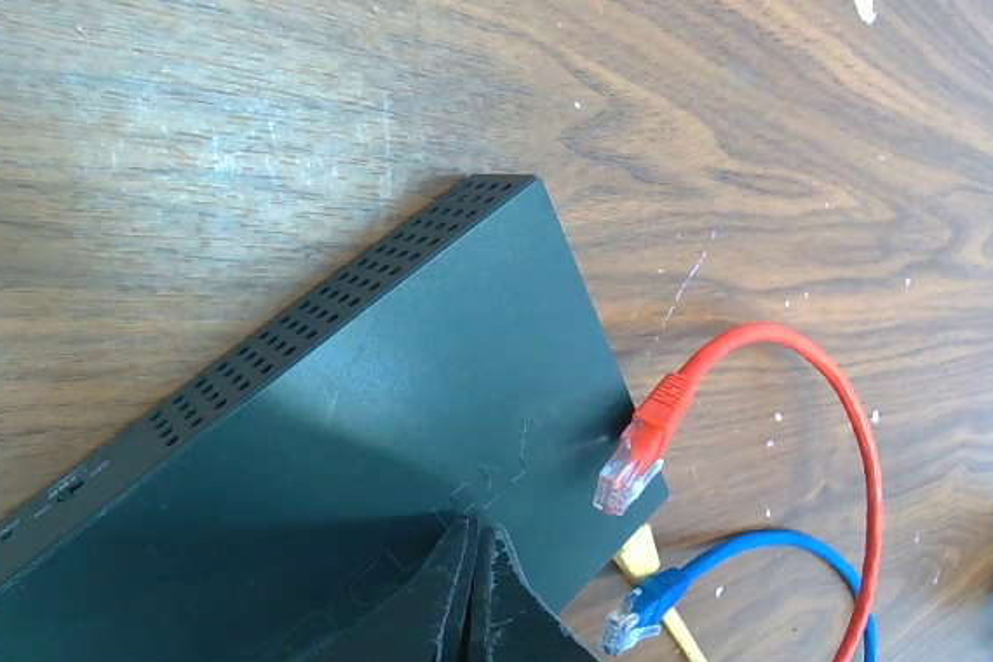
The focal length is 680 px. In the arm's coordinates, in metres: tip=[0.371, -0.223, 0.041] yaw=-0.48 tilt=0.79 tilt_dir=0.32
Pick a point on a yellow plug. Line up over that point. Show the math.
Yellow plug: at (638, 558)
Spot straight below the gripper: (415, 491)
Offset right in the image: about 0.069 m
Offset up in the image: about -0.035 m
Image right, in the arm's axes = (cos(yaw), sin(yaw)) = (cos(-0.48), sin(-0.48)) = (0.887, -0.462)
Image up, in the arm's axes = (-sin(yaw), cos(yaw)) = (0.462, 0.887)
Move = offset right * image right + offset up * image up = 0.069 * (0.887, -0.462) + (-0.035) * (0.462, 0.887) = (0.045, -0.063) m
Goal = tip + move = (0.371, -0.223) + (0.045, -0.063) = (0.416, -0.286) m
Length of the move = sqrt(0.045^2 + (-0.063)^2) = 0.077 m
Lined up before the move (within 0.02 m)? 0.077 >= 0.02, so no
